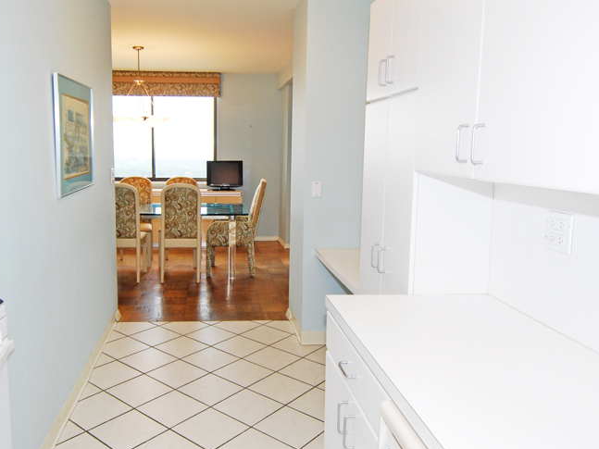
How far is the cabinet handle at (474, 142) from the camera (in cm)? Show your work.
Edge pixels: (479, 123), (475, 164)
True size: about 11.9 cm
Apparent size = sqrt((479 - 475)^2 + (164 - 123)^2) = 41 px
Focal length: about 490 px
Depth = focal length * true size / apparent size = 490 * 11.9 / 41 = 142.2 cm
